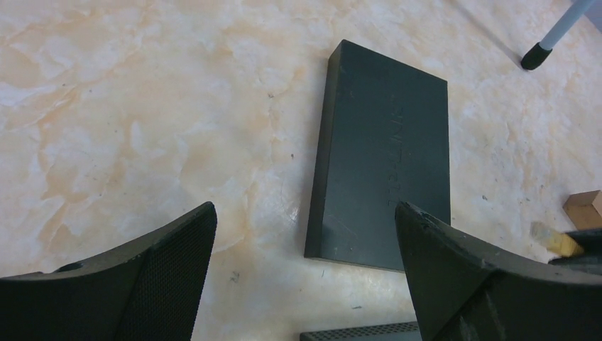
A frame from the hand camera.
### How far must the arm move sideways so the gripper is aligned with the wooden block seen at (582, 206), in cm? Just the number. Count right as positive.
+26.5

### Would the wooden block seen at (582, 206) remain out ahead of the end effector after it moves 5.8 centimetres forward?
Yep

